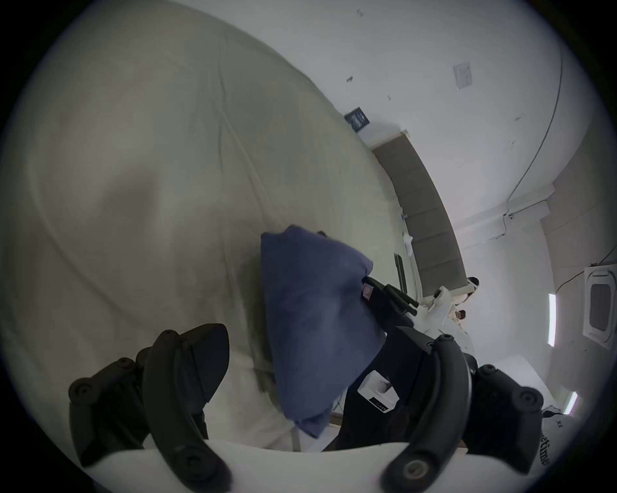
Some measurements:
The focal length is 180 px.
Would you say the point at <463, 201> sits under 190 inches away from the camera? Yes or no? -> yes
If you measured straight from the point at <332, 132> to the point at <443, 188> with a ruler, what would you get? (Unit: inches) Just the number. -> 94.0
What is the distance between the point at <399, 287> and the point at <216, 226>, measured point to point? (Unit: inches) Just the number. -> 25.4
depth from camera for the point at <445, 193>
(Unit: inches) Just the number. -> 85.8
Given the point at <399, 287> and the point at <216, 226>, return the one farther from the camera. -> point at <399, 287>
How much distance lies between the point at <445, 193> and the point at <463, 201>, point to point? (Unit: inches) Just the number. -> 31.3
